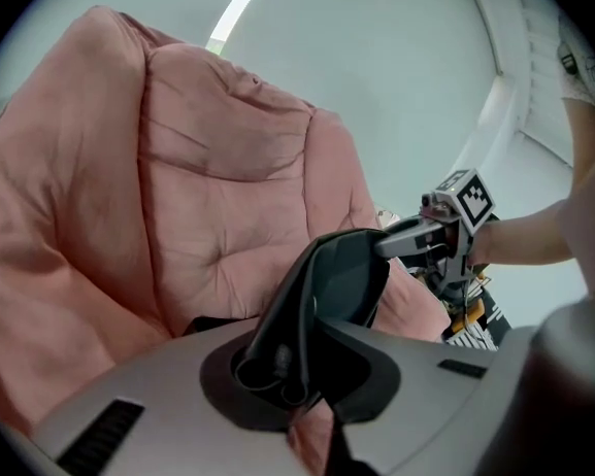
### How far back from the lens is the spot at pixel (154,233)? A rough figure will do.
16 cm

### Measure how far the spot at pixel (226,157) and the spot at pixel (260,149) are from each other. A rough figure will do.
7 cm

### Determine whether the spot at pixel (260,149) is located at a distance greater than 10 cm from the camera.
Yes

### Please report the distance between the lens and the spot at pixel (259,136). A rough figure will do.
25 cm

